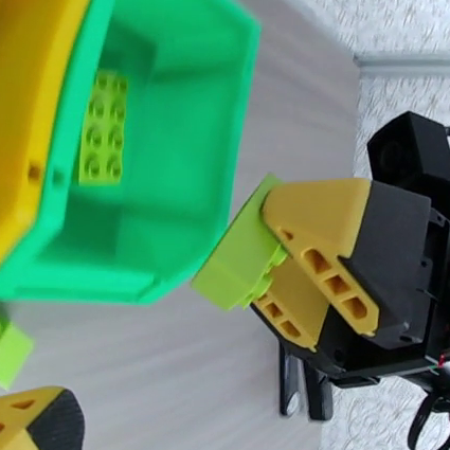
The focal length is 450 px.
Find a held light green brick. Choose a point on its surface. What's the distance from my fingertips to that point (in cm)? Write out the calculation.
Where the fingertips would meet: at (267, 430), depth ≈ 9.0 cm
Held light green brick: at (240, 256), depth ≈ 16.4 cm
Ahead = object depth − fingertip depth = 16.4 − 9.0 = 7.4 cm
Right of the fingertips ≈ -0.8 cm
Down from the fingertips ≈ -3.2 cm
Straight-line distance = √(ahead² + right² + down²) = √(7.4² + (-0.8)² + (-3.2)²) = 8.1 cm
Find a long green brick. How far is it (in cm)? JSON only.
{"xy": [102, 129], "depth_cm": 23.4}
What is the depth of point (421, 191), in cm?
22.7
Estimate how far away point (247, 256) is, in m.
0.165
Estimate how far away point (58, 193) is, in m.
0.152
